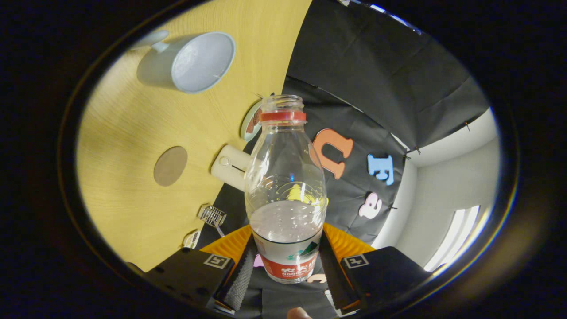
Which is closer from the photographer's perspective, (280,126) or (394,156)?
(280,126)

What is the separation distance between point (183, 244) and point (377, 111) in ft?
5.23

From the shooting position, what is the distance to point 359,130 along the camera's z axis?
1.03 metres

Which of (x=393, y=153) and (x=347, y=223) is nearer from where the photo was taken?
(x=347, y=223)

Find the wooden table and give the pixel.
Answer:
[132, 119]

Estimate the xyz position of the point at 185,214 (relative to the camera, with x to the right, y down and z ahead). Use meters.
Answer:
(-0.372, 0.207, 0.405)

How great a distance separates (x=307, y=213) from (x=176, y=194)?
1.331ft

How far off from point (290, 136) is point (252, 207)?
0.06 meters

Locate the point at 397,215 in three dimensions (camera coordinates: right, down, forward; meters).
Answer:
(1.589, 0.831, 1.524)

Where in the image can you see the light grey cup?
(194, 62)

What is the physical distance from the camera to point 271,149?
92mm

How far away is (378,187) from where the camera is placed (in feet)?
3.50

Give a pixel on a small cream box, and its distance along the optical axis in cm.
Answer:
(231,166), 44.3 cm

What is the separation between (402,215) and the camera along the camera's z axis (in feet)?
5.17

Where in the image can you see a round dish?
[250,121]

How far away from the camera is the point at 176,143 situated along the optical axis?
0.25 meters

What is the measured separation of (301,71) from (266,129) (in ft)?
3.39

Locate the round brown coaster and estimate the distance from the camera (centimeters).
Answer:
(170,165), 25.6 centimeters

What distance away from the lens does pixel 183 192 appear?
0.35 m

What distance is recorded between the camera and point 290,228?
0.09m

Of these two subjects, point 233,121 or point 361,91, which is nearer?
point 233,121

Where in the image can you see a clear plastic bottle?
(285,185)

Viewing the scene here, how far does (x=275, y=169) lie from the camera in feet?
0.30
